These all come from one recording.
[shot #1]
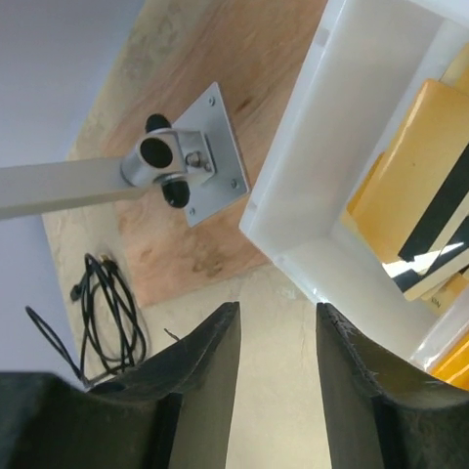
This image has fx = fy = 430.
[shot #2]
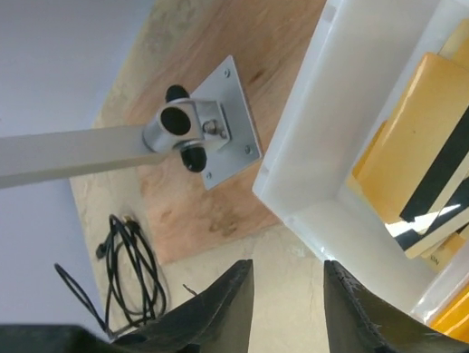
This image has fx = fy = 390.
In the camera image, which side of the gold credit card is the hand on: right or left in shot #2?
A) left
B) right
A
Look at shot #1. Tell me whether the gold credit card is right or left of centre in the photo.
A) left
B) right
B
